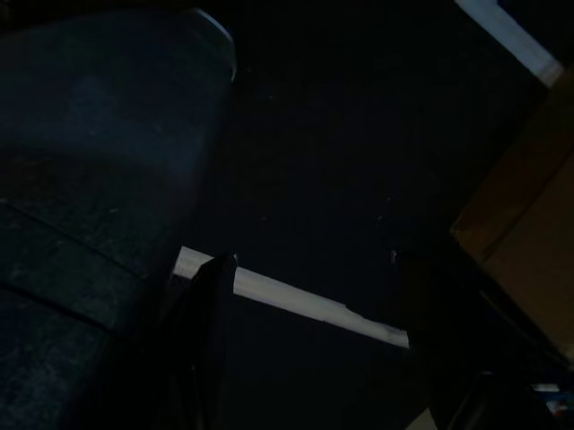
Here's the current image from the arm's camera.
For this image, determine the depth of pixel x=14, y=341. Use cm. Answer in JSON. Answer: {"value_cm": 10.6}
